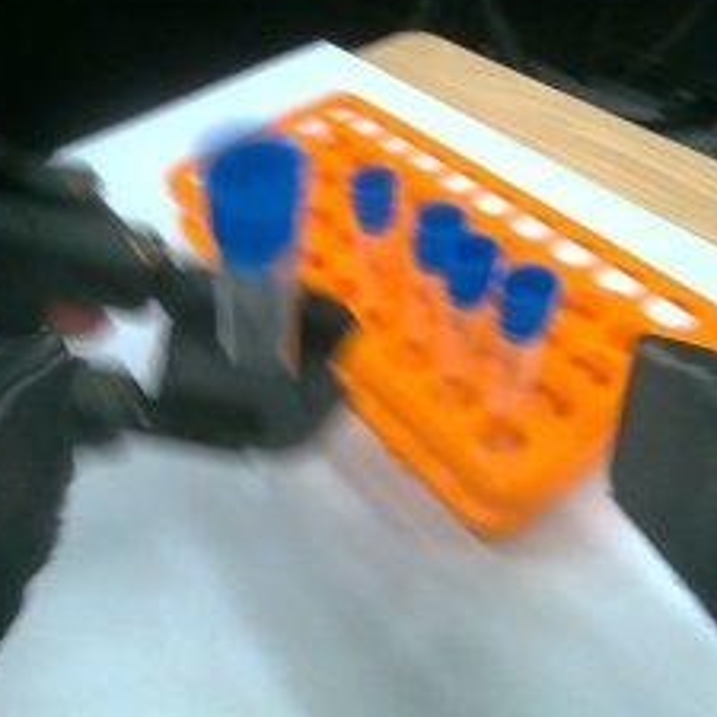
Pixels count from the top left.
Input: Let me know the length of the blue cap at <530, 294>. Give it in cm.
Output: Roughly 2.0 centimeters
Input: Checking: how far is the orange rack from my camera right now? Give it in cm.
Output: Roughly 22.2 centimeters
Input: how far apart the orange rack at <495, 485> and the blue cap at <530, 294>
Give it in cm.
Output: Roughly 7.1 centimeters
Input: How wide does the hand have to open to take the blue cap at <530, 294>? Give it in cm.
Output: Roughly 1.3 centimeters
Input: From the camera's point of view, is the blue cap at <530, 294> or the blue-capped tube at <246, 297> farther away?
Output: The blue cap
